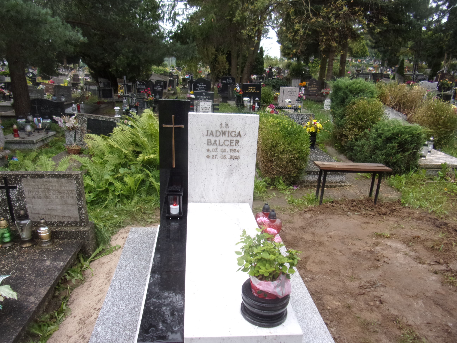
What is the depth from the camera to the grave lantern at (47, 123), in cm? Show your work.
Opposite edges: (44, 115), (49, 130)
Physical size across the view ≈ 25.3 cm
Apparent size = sqrt((49 - 44)^2 + (130 - 115)^2) = 16 px
Focal length ≈ 320 px
Depth = focal length * physical size / apparent size = 320 * 25.3 / 16 = 506.0 cm
